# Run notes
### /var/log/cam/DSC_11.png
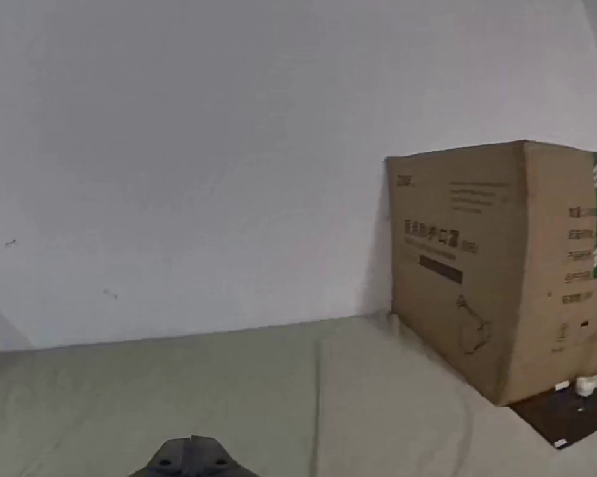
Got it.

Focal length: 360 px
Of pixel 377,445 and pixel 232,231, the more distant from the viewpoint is pixel 232,231.
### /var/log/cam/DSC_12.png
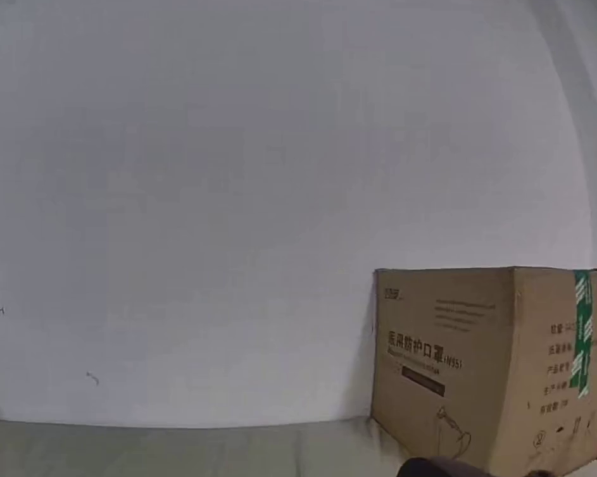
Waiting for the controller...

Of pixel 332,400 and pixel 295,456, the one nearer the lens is pixel 295,456.
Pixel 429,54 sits 1.380 m from the camera.
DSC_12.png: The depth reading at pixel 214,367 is 1.033 m.
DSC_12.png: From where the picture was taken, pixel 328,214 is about 1.182 m away.
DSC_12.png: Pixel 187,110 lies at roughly 1.098 m from the camera.
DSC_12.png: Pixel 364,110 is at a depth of 1.260 m.
